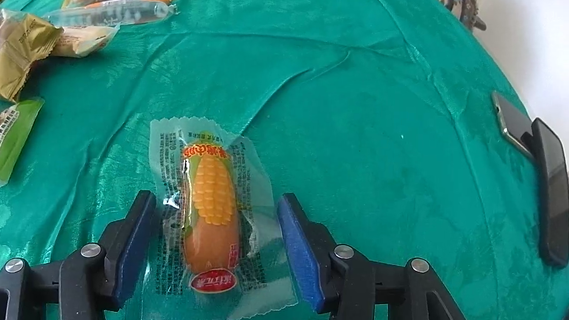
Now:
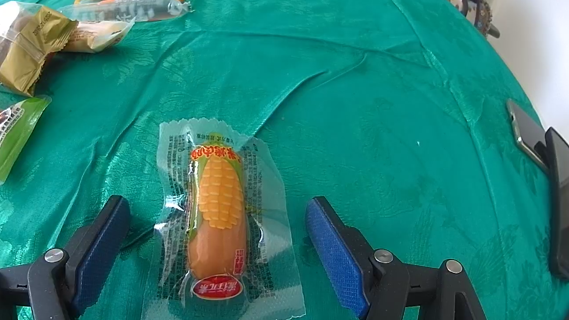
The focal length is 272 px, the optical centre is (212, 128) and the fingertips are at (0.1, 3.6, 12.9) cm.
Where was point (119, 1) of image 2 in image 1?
[106, 5]
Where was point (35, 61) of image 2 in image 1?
[21, 68]
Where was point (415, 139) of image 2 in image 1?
[399, 132]
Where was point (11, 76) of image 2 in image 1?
out of view
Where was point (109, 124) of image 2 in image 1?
[100, 126]
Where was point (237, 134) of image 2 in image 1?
[225, 132]
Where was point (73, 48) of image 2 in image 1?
[60, 53]
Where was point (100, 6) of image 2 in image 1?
[87, 10]
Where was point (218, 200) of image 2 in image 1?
[213, 198]
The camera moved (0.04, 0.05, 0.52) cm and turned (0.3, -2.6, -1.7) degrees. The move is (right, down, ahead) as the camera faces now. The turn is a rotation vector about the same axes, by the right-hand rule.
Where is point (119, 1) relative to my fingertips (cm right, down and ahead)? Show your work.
Match in image 1: (106, 5)
Lens distortion: too large to triangulate
Estimated depth ≈ 23.3 cm
Right of the camera ≈ -9.0 cm
Down from the camera ≈ -12.3 cm
From the fingertips = (right, down, depth) - fingertips = (-9.0, -12.3, 23.3) - (0.1, 3.6, 12.9) = (-9.1, -15.9, 10.4) cm
Between the fingers? no
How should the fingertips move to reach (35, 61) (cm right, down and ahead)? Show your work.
Match in image 1: (21, 68)
Lens distortion: too large to triangulate
Estimated depth ≈ 16.1 cm
Right of the camera ≈ -12.7 cm
Down from the camera ≈ -4.8 cm
From the fingertips = (right, down, depth) - fingertips = (-12.7, -4.8, 16.1) - (0.1, 3.6, 12.9) = (-12.8, -8.4, 3.2) cm
Between the fingers? no
